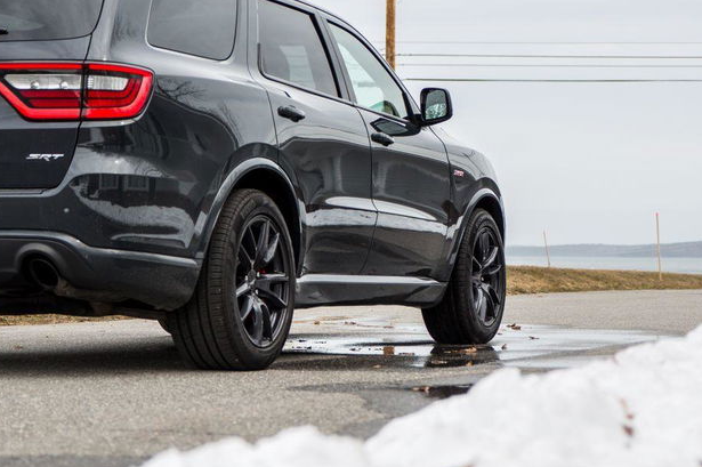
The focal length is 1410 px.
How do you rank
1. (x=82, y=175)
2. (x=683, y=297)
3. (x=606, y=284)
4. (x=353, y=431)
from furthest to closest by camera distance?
(x=606, y=284) → (x=683, y=297) → (x=82, y=175) → (x=353, y=431)

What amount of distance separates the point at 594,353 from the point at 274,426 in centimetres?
360

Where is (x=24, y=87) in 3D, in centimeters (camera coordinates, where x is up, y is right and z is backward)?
(60, -134, -581)

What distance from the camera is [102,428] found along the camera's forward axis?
178 inches

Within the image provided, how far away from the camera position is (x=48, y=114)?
581 cm

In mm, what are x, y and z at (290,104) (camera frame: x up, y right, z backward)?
(628, -295, -6893)

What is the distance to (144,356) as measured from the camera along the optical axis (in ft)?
24.9

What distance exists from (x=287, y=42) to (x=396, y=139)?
113 centimetres

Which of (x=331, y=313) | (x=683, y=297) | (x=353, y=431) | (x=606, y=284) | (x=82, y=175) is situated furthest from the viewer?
(x=606, y=284)

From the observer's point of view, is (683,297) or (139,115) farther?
(683,297)

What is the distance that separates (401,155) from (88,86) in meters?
2.67

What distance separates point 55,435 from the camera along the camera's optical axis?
14.4ft

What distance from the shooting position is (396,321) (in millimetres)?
12059

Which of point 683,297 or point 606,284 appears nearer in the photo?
point 683,297

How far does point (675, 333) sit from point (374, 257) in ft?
9.98

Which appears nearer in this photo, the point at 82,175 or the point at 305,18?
the point at 82,175

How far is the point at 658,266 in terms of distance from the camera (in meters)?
34.1

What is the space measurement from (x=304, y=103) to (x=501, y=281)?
2.79m

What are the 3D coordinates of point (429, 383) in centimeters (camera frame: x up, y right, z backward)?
(-63, 33, -595)

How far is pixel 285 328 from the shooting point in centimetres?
686

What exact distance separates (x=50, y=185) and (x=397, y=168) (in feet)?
8.86

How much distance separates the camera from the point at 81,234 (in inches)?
228

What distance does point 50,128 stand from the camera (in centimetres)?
580
